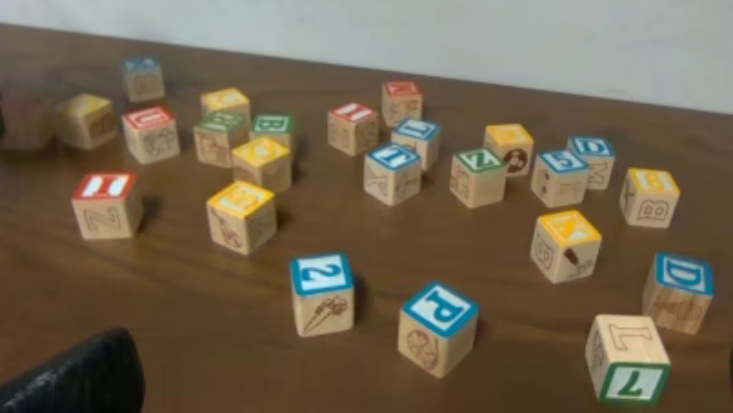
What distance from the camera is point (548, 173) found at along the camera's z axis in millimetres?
415

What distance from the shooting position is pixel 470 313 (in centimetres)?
29.4

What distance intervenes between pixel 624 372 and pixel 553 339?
52mm

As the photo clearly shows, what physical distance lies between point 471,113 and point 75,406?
49.7 cm

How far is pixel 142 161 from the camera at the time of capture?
46.1cm

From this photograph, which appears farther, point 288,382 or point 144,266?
point 144,266

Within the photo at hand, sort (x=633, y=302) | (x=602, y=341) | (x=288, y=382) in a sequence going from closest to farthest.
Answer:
(x=602, y=341) < (x=288, y=382) < (x=633, y=302)

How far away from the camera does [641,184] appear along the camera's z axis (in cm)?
39.5

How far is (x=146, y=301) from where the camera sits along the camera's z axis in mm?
348

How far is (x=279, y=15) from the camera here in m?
0.620

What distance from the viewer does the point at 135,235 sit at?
0.395 metres

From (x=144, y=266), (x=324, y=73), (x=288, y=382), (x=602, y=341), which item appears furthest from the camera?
(x=324, y=73)

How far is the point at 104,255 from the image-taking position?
0.379 metres

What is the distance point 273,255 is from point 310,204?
0.193 ft

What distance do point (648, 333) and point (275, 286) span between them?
206mm

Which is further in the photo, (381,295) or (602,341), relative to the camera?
(381,295)

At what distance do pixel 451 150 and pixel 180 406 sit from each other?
0.942 ft

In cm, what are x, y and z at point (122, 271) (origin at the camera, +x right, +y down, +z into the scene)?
(-14.1, 3.8, 36.6)

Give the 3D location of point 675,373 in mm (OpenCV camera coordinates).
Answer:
(164, 89, 301)

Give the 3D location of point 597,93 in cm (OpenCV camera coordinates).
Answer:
(23.9, -11.6, 58.1)

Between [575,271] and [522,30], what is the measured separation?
30.2 cm

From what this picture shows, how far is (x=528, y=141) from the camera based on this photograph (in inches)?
17.39

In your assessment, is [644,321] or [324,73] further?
[324,73]
